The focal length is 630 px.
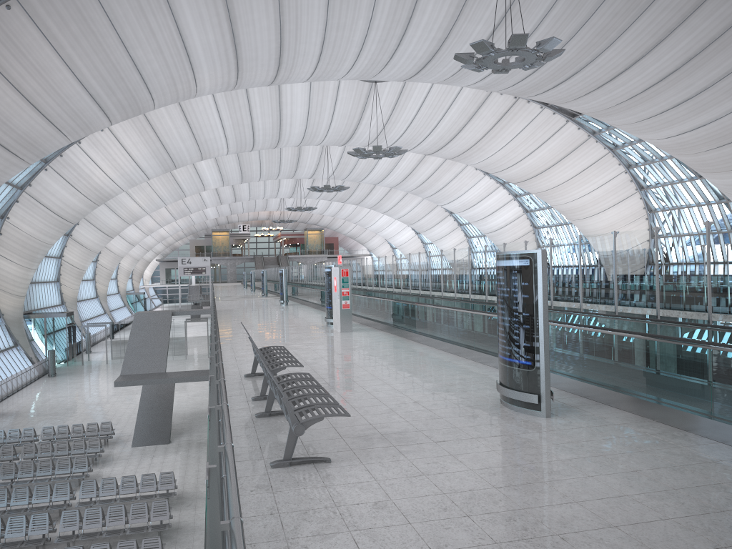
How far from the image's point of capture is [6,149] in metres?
26.1

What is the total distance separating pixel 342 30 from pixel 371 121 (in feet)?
62.0

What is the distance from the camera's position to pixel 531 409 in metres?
7.19

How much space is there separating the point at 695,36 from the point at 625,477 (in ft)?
99.6

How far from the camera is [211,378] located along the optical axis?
13.1 ft

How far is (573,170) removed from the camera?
50323 mm

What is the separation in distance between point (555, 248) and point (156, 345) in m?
19.9

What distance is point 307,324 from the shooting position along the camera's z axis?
67.6 ft

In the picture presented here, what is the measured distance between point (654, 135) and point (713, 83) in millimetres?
5971

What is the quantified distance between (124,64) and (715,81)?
2770 centimetres

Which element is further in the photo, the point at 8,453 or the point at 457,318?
the point at 8,453

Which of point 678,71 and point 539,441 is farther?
point 678,71

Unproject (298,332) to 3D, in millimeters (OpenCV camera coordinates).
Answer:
(-1898, 1637, 17809)

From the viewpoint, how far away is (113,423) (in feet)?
95.2

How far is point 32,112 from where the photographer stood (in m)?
25.3

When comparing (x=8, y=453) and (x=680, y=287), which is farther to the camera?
(x=8, y=453)

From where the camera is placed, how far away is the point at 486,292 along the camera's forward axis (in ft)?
48.2

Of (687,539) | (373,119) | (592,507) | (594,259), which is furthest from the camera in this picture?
(373,119)

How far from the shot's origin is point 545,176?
51882 millimetres

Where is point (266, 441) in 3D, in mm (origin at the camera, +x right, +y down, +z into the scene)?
(-1012, 1694, 6434)

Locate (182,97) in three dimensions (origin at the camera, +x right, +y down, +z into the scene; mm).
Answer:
(-8915, -8602, 30822)

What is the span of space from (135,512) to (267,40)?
19.5 metres

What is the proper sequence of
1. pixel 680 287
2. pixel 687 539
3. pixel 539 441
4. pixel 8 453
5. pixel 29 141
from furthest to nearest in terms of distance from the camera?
1. pixel 29 141
2. pixel 8 453
3. pixel 680 287
4. pixel 539 441
5. pixel 687 539
